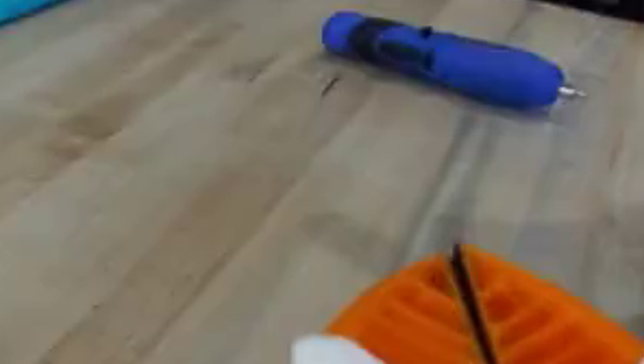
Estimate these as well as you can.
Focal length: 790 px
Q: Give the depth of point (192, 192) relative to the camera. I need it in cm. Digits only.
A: 51.1
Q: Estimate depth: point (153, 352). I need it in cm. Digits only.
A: 38.6
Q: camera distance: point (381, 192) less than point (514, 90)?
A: Yes.
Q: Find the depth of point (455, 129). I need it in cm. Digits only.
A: 63.3
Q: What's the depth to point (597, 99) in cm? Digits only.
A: 71.4
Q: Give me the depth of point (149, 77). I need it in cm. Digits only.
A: 64.3
